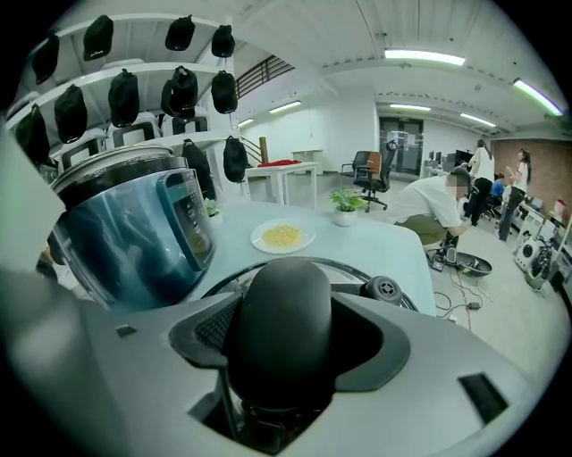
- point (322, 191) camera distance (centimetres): 319.1
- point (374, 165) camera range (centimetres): 283.7
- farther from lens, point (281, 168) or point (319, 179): point (319, 179)
